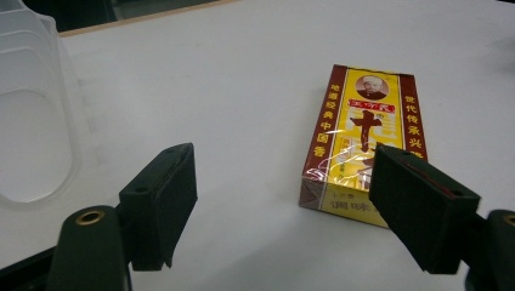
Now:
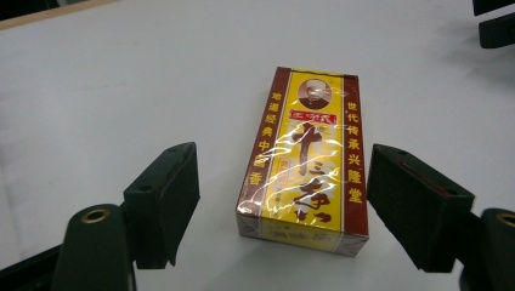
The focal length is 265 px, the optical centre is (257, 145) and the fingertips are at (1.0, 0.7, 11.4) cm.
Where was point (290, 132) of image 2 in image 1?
[350, 117]
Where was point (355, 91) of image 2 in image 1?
[412, 87]
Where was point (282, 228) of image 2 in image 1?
[345, 197]
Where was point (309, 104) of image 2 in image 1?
[367, 95]
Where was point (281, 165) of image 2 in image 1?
[343, 142]
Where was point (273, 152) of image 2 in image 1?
[335, 131]
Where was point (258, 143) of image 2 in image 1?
[320, 123]
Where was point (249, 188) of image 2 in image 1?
[314, 159]
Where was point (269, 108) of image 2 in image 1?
[328, 96]
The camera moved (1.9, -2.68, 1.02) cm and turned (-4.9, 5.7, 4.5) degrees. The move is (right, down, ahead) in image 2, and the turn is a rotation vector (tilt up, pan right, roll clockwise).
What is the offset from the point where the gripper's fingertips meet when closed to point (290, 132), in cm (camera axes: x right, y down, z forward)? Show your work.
Same point in image 1: (350, 117)
Lens distortion: small
Without the rotation = (350, 117) rotated by (4.9, -5.7, -4.5) degrees = (319, 89)
Parallax in y = 89 - 132 = -43 px
Pixels from centre = 89 - 145 = -56 px
Depth = (focal length * move down - pixels from centre * move ahead) / parallax = (265 * (-2.68) - (-56) * 1.02) / (-43) = (-710.2 - (-57.12)) / (-43) = -653.08 / (-43) = 15.2 cm
Right of the camera = (x - centre x) * depth / focal length = (290 - 257) * 15.2 / 265 = 1.9 cm
Down from the camera = (y - centre y) * depth / focal length = (132 - 145) * 15.2 / 265 = -0.7 cm
From the fingertips = (right, down, depth) - fingertips = (1.9, -0.7, 15.2) - (1.0, 0.7, 11.4) = (0.9, -1.4, 3.8) cm
Would closing now pinch that exact spot? no
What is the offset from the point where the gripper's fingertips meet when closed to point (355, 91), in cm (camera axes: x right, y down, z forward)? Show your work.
Same point in image 1: (412, 87)
Lens distortion: small
Without the rotation = (412, 87) rotated by (4.9, -5.7, -4.5) degrees = (376, 56)
Parallax in y = 56 - 91 = -35 px
Pixels from centre = 56 - 145 = -89 px
Depth = (focal length * move down - pixels from centre * move ahead) / parallax = (265 * (-2.68) - (-89) * 1.02) / (-35) = (-710.2 - (-90.78)) / (-35) = -619.42 / (-35) = 17.7 cm
Right of the camera = (x - centre x) * depth / focal length = (355 - 257) * 17.7 / 265 = 6.5 cm
Down from the camera = (y - centre y) * depth / focal length = (91 - 145) * 17.7 / 265 = -3.6 cm
From the fingertips = (right, down, depth) - fingertips = (6.5, -3.6, 17.7) - (1.0, 0.7, 11.4) = (5.5, -4.3, 6.3) cm
Would closing now pinch that exact spot? no
